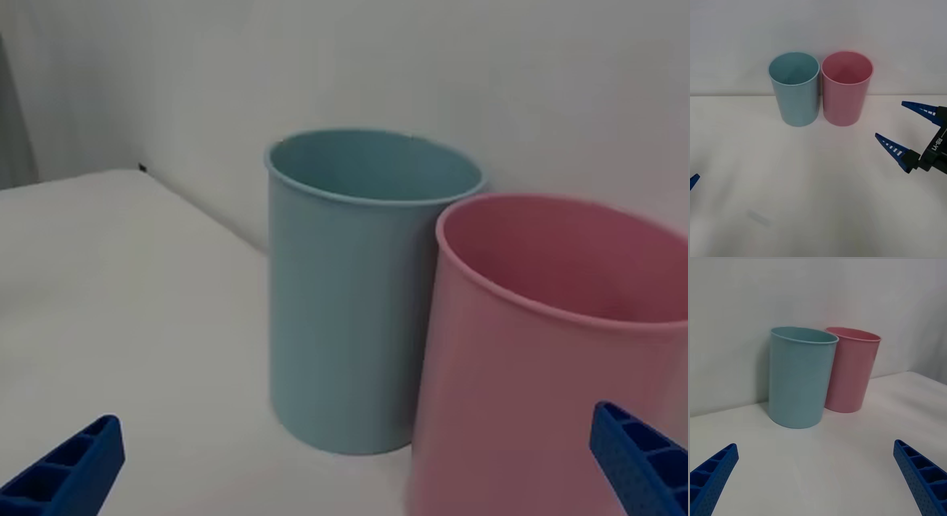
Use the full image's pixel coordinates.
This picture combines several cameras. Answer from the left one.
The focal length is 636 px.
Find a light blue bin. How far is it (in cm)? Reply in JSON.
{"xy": [362, 285], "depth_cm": 42.8}
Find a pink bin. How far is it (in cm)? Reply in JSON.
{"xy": [571, 405], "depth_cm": 32.0}
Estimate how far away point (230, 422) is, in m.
0.53
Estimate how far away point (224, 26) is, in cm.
75.1
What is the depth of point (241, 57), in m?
0.74
